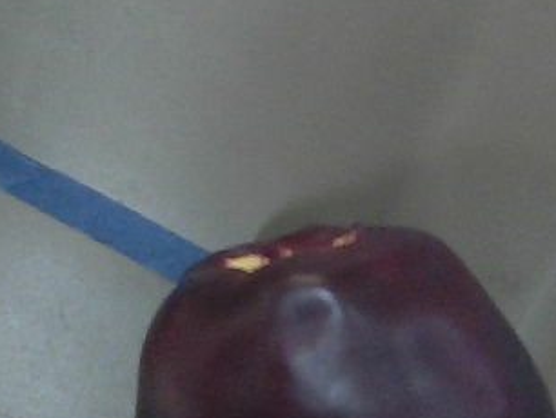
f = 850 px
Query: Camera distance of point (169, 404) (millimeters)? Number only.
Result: 150
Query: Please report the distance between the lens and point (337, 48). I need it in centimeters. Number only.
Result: 17.8
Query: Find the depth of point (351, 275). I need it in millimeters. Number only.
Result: 153
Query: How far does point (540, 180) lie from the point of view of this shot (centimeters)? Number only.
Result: 17.7
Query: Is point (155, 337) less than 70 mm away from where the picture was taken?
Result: no
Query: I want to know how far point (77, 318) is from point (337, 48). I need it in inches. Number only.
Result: 3.3
